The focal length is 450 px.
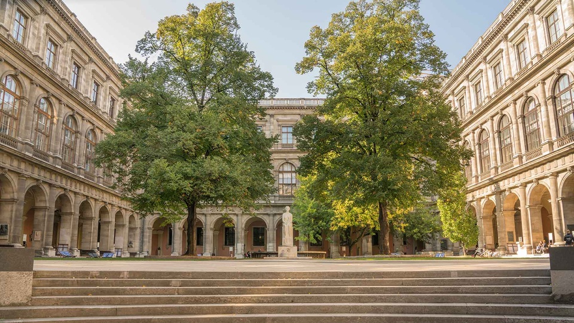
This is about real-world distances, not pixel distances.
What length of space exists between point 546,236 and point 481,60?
14.9 meters

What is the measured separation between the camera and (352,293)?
8602mm

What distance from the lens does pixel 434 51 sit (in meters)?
22.6

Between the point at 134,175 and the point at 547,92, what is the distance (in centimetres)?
2464

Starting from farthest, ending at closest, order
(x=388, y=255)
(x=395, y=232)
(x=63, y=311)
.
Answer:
(x=395, y=232) → (x=388, y=255) → (x=63, y=311)

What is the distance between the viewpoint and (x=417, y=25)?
23.3 metres

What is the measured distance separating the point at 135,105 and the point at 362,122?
12.0m

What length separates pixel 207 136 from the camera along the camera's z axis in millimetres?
21469

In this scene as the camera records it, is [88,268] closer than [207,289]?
No

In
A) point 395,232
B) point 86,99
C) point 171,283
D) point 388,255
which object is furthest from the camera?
point 395,232

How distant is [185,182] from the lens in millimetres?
19781

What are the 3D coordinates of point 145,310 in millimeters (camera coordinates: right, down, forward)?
(-2460, 2595, 7742)

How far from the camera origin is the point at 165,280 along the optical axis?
8.88 metres

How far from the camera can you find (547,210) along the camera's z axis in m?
35.1

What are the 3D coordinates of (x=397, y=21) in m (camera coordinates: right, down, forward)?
(5.96, -7.54, 23.92)

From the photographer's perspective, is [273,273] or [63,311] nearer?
[63,311]

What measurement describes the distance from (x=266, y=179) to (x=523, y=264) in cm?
1386

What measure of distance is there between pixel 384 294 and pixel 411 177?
17.2m

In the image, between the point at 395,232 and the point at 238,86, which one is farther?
the point at 395,232

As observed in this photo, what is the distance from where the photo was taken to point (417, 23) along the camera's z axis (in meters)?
23.4

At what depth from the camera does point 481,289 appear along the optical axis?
8.48 metres

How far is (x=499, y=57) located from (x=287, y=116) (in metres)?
22.2

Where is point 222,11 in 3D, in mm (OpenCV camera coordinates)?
(-3565, -8341, 24688)
